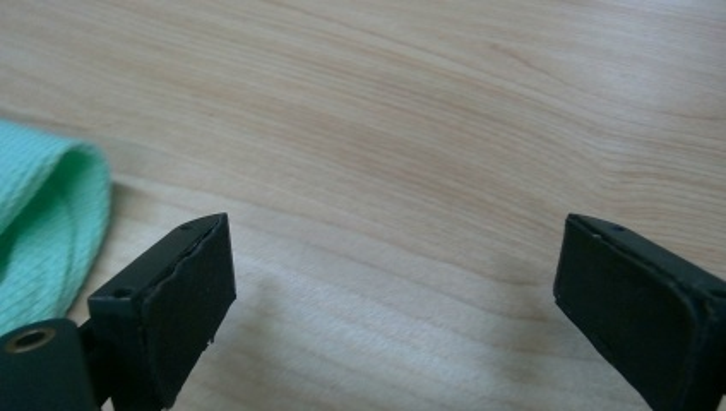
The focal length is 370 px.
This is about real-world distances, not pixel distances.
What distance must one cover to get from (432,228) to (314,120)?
58 mm

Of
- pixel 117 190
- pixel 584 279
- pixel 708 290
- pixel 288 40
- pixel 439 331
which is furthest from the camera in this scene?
pixel 288 40

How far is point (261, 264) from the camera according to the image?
11.1 cm

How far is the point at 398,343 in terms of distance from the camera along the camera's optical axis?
100mm

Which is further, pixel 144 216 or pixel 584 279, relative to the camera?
pixel 144 216

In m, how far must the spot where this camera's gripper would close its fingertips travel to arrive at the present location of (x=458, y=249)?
0.021

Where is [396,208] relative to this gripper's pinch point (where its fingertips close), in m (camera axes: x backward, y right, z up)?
(-0.007, 0.002, 0.008)

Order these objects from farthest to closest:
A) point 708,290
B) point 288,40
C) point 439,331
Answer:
point 288,40
point 439,331
point 708,290

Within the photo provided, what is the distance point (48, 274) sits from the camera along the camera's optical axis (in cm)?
10.2

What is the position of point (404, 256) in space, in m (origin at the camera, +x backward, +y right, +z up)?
(-0.112, 0.013, -0.015)

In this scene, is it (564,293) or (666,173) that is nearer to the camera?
(564,293)

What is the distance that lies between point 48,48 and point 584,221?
8.09 inches

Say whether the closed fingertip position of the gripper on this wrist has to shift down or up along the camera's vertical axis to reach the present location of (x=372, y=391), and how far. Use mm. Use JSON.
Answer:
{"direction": "down", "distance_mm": 39}

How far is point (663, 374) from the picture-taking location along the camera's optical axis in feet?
0.205

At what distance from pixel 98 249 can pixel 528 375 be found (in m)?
0.128

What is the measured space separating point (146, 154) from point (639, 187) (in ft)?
0.549

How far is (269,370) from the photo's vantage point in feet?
0.320

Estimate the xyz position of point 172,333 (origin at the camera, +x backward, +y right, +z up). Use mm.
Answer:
(-66, -34, -22)

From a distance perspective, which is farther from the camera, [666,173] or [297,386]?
[666,173]

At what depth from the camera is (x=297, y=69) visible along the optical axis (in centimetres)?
14.7

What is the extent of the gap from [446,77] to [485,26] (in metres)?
0.036

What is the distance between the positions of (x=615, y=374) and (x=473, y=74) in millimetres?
109

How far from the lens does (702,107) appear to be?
137 millimetres

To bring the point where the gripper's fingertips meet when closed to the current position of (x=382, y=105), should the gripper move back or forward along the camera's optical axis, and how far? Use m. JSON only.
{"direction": "forward", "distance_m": 0.026}

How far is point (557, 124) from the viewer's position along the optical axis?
0.134m

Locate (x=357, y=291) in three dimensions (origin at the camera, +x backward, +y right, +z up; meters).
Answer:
(-0.107, -0.001, -0.025)

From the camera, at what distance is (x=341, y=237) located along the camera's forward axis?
11.5 centimetres
